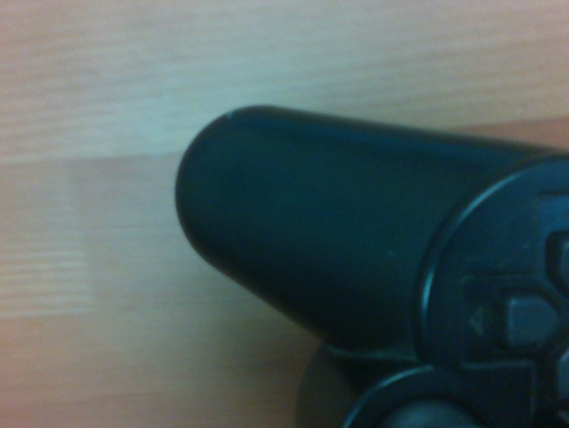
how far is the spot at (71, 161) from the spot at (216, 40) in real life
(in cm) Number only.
5.4
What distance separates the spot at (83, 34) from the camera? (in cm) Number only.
19.6
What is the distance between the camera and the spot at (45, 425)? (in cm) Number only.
21.1
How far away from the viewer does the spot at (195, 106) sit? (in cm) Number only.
19.7
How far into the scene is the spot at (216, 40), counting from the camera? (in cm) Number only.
19.4
